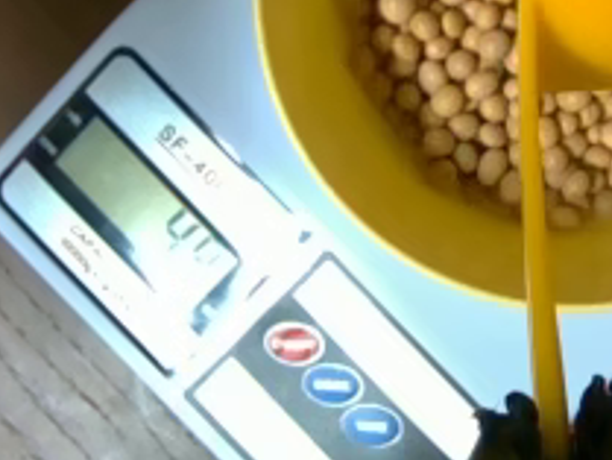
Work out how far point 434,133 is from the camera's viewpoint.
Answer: approx. 20.3 centimeters
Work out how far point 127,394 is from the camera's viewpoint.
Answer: approx. 28.5 centimeters
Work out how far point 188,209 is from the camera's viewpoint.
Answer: approx. 25.5 centimeters
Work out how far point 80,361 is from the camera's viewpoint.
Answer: approx. 28.7 centimeters
